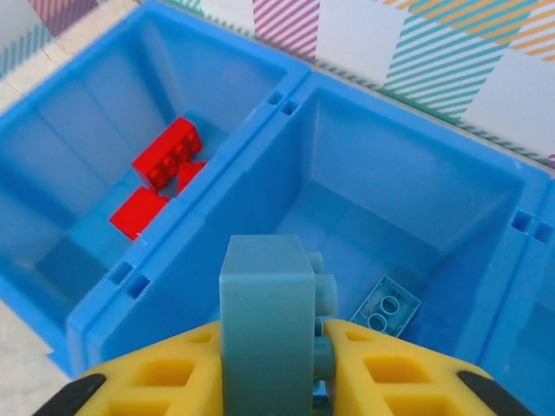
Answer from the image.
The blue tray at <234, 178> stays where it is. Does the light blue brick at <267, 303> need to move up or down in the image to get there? Up.
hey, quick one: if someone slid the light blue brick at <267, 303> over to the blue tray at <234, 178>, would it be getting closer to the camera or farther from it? Farther.
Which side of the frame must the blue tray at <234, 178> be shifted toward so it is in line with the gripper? Right.
